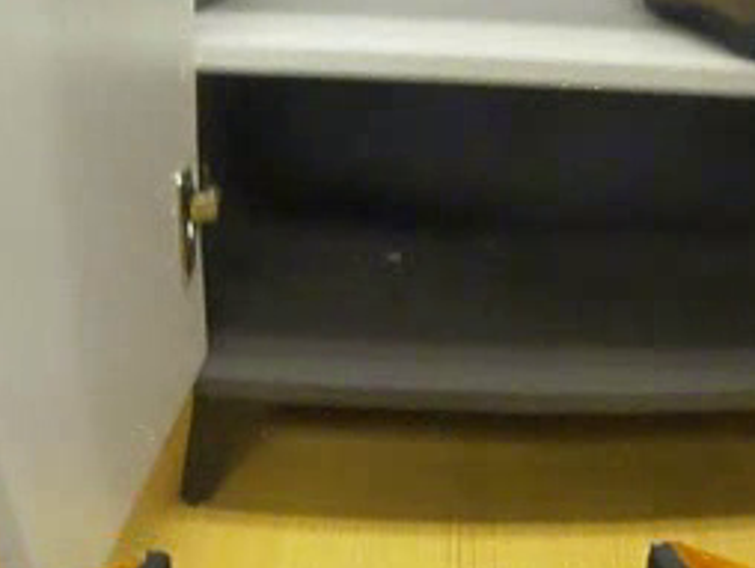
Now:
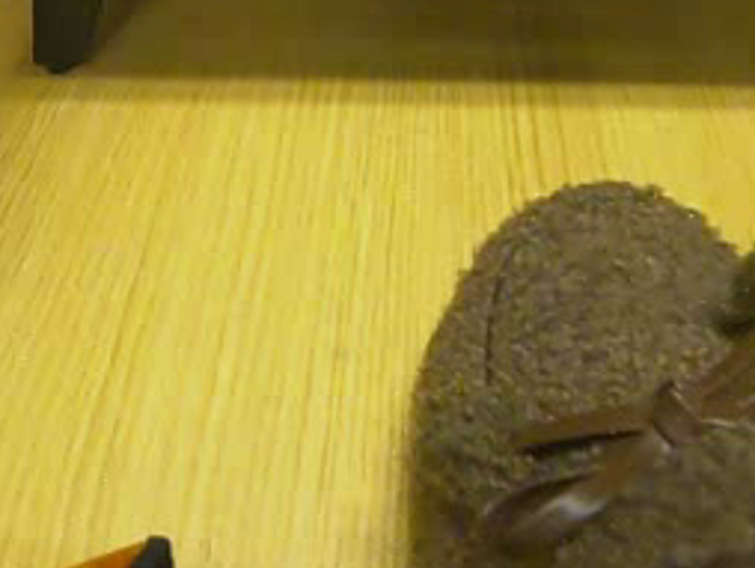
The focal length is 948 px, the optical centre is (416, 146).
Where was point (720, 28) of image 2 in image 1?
[590, 487]
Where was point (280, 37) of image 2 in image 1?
[322, 494]
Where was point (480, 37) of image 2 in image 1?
[440, 497]
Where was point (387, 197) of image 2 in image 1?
out of view
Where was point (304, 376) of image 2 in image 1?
out of view
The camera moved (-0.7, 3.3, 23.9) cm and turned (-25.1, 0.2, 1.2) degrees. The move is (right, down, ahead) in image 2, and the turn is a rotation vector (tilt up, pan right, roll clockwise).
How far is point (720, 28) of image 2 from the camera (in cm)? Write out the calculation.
Match in image 1: (590, 487)
Lens distortion: too large to triangulate
Depth ~ 33.0 cm
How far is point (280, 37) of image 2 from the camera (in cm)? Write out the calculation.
Match in image 1: (322, 494)
Lens distortion: too large to triangulate
Depth ~ 32.0 cm
